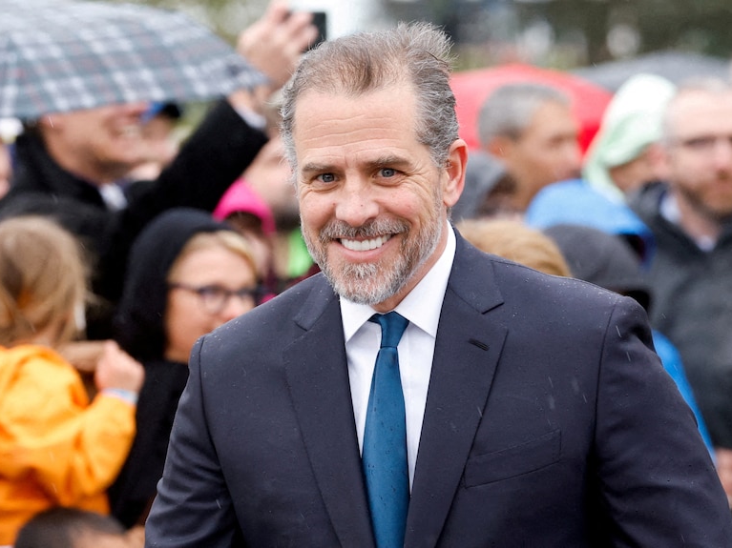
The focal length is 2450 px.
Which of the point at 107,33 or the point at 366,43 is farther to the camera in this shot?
the point at 107,33

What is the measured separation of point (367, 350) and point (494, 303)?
1.13ft

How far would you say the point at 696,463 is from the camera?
5199 millimetres

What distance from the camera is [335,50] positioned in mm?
5656

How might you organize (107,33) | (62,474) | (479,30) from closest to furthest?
(62,474), (107,33), (479,30)

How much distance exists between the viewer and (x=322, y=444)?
5.43 m

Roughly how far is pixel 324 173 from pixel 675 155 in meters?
6.99

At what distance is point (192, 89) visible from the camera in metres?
10.6

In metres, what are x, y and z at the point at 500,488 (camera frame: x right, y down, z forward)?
(0.28, 0.45, 5.16)

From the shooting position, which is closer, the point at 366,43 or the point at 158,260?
the point at 366,43

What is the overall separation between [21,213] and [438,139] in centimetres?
509

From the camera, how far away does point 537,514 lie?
5137mm

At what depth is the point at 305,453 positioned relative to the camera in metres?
5.44

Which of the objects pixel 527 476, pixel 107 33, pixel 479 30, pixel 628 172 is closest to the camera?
pixel 527 476

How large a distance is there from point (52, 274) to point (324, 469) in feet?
13.6

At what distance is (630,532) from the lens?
5136 millimetres

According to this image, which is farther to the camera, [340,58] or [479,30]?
[479,30]

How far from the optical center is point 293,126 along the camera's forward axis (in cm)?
574

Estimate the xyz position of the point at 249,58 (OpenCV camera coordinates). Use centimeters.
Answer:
(-52, -96, 1084)

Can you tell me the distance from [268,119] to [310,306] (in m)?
5.13

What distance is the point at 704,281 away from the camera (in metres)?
11.2

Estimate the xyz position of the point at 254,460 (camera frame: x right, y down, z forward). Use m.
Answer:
(-0.25, 0.42, 5.48)

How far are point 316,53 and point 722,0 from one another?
4408 centimetres
